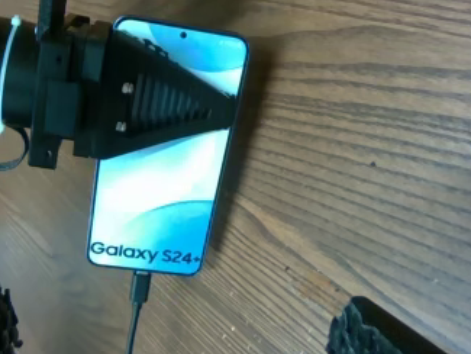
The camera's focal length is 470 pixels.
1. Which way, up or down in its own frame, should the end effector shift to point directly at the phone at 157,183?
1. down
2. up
1. down
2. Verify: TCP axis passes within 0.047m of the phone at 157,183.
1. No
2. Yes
1. No
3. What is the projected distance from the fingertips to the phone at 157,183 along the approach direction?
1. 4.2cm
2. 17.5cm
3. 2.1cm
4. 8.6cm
2. 17.5cm
